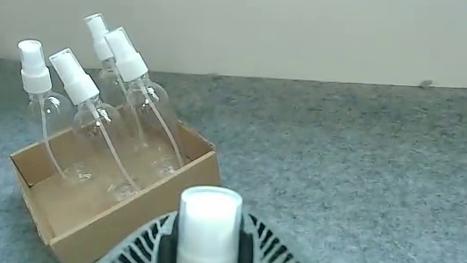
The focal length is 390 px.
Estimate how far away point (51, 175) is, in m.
0.42
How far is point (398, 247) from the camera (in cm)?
29.1
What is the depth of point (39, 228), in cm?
30.5
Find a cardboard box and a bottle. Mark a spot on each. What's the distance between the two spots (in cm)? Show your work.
Cardboard box: pixel (81, 233), depth ≈ 29.8 cm
Bottle: pixel (96, 124), depth ≈ 32.6 cm
Offset in the image plane ≈ 8.3 cm
Depth offset = 32.6 - 29.8 = 2.8 cm
Distance = sqrt(offset in the image plane^2 + depth offset^2) = sqrt(8.3^2 + 2.8^2) = 8.8 cm
